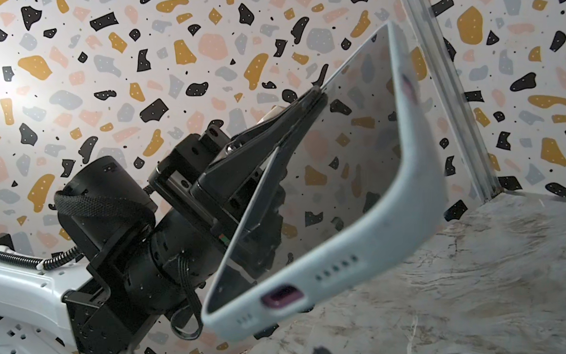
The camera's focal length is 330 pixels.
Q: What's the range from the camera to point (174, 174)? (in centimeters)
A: The camera is 20.0 cm from point (174, 174).
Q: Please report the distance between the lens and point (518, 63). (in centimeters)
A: 66.3 cm, roughly.
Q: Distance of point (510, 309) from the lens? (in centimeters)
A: 50.3 cm, roughly.
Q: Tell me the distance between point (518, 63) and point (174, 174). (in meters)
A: About 0.688 m.
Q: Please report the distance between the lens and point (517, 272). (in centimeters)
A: Its depth is about 56.4 cm.
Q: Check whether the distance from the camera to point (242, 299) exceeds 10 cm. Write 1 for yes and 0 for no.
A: 0
